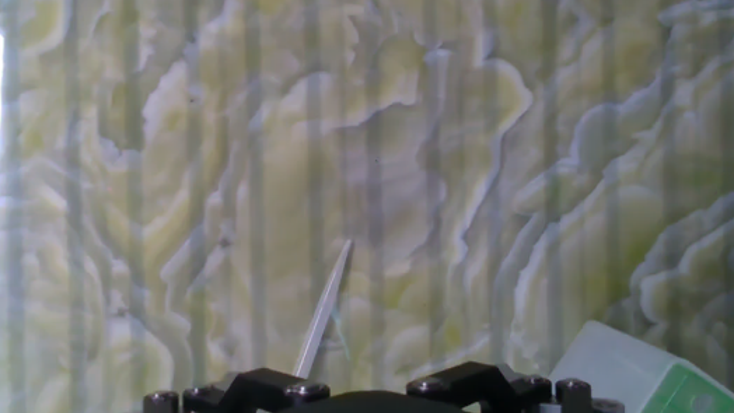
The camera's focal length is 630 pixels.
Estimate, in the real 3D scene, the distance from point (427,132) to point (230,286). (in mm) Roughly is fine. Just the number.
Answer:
169
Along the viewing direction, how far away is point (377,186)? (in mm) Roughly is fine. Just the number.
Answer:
427
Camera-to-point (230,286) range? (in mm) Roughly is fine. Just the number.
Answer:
428
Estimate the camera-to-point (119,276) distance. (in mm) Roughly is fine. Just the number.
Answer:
427
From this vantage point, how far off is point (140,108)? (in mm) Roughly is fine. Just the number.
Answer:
425
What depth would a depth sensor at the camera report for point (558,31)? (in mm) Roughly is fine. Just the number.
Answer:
424
